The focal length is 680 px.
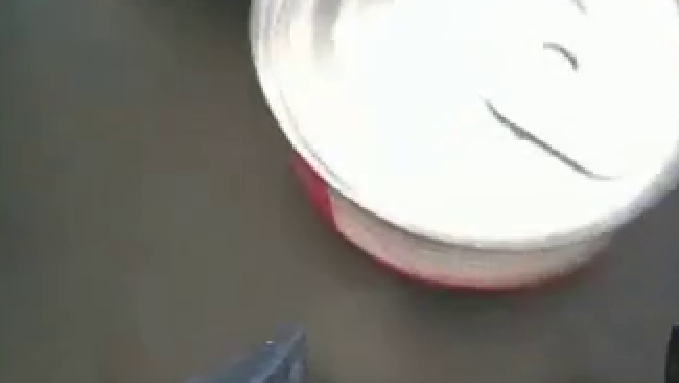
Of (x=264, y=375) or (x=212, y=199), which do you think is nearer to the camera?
(x=264, y=375)

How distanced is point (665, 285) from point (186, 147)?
0.351 ft

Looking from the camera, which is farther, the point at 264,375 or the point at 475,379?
the point at 475,379

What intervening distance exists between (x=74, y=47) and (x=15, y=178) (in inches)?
1.34

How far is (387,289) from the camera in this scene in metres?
0.138

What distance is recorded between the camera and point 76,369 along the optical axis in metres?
0.138

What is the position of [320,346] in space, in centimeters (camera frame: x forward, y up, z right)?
(13.4, -3.0, -0.3)

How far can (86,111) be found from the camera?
0.163 metres

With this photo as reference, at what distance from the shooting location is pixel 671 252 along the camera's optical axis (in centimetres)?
13.7

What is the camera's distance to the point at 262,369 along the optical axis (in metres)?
0.088

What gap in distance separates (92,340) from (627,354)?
106 millimetres

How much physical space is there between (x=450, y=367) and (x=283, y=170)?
0.181 ft

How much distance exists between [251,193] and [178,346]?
35mm

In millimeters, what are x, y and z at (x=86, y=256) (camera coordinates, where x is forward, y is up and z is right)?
(149, -14, -51)

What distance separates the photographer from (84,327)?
142 mm

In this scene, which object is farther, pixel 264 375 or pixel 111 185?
pixel 111 185

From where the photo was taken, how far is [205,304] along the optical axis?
0.141 metres

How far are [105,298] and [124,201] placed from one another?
0.021 m

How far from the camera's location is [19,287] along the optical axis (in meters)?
0.146

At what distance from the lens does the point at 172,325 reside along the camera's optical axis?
14.0cm

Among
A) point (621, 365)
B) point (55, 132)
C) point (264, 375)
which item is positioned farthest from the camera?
point (55, 132)

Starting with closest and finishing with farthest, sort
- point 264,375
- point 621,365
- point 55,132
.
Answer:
1. point 264,375
2. point 621,365
3. point 55,132

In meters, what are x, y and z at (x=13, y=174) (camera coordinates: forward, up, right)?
(0.157, 0.003, -0.068)
